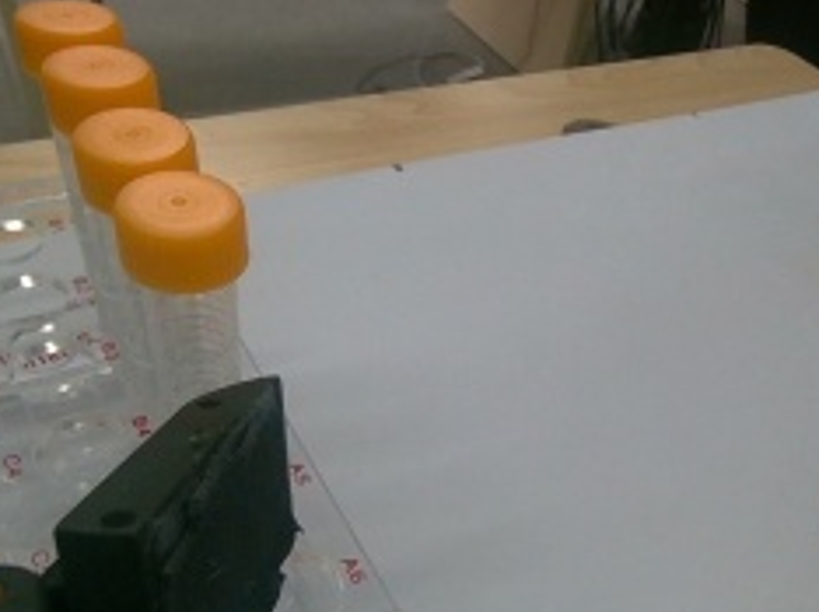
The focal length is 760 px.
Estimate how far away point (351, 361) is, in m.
0.274
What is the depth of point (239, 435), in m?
0.083
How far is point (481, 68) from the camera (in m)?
1.986
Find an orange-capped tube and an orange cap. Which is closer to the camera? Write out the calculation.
Orange-capped tube: at (92, 29), depth ≈ 15.8 cm
Orange cap: at (180, 211), depth ≈ 12.3 cm
Comparison: 12.3 < 15.8
Closer to the camera: orange cap
